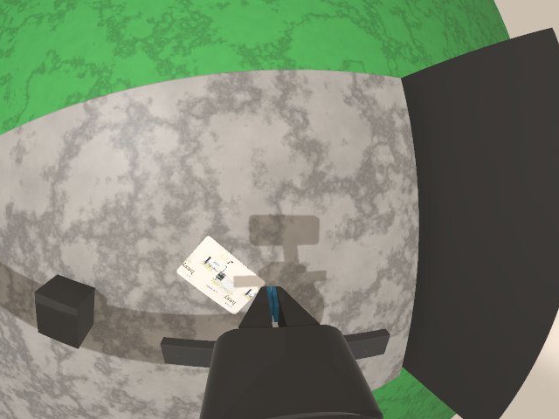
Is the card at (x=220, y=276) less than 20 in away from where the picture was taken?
yes
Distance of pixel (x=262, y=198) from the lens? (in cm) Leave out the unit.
26
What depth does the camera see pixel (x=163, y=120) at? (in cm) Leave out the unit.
22
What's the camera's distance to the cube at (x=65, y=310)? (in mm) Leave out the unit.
158
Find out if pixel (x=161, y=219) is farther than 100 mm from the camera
yes
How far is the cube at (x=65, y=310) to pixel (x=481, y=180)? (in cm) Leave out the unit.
50
